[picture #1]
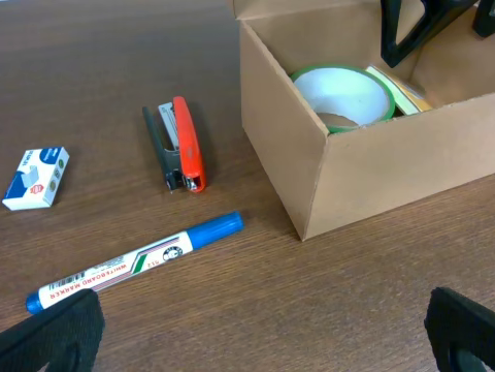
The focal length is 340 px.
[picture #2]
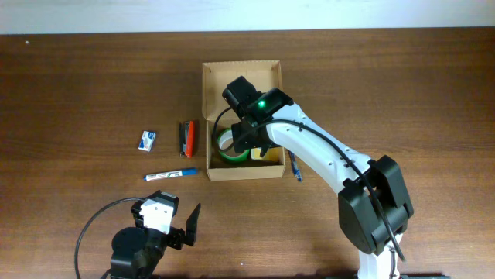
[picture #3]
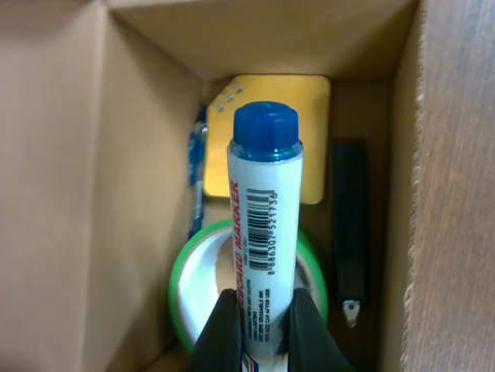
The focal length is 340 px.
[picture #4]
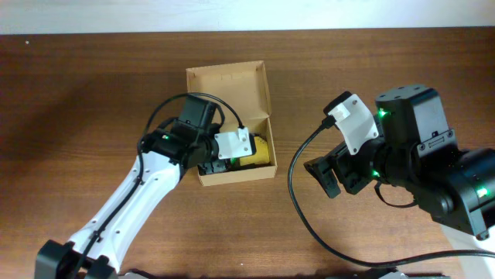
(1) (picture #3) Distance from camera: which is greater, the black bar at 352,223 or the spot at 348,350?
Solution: That's the spot at 348,350.
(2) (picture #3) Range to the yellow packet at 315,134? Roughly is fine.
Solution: Around 8 inches.
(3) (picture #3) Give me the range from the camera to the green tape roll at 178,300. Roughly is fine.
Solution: It's about 8 inches away.
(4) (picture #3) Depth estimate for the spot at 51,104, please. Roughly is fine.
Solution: Depth: 6 inches.
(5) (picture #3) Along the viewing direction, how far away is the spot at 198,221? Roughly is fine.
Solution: 9 inches from the camera.
